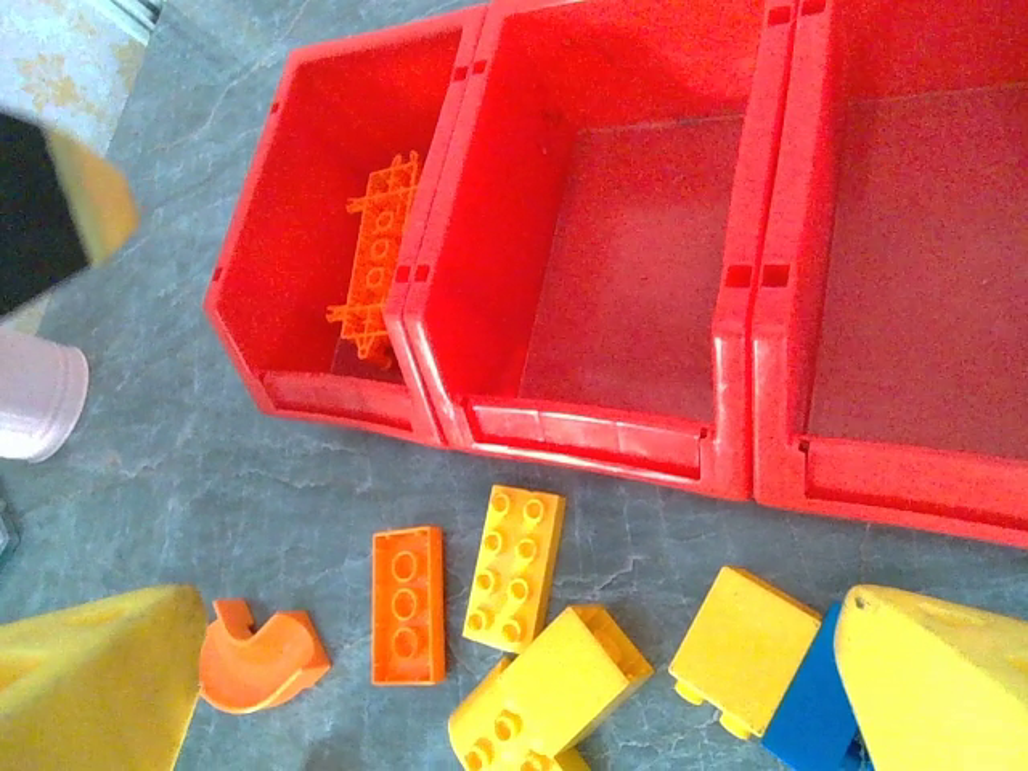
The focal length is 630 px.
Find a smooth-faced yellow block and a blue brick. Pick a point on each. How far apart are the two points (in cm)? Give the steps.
Smooth-faced yellow block: at (747, 641), depth ≈ 19.0 cm
Blue brick: at (811, 730), depth ≈ 17.6 cm
Gap across the image ≈ 2.4 cm
Depth gap = 19.0 - 17.6 = 1.4 cm
Straight-line distance = sqrt(gap across the image^2 + depth gap^2) = sqrt(2.4^2 + 1.4^2) = 2.8 cm
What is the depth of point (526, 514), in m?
0.255
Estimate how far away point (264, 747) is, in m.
0.299
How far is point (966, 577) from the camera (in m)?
0.195
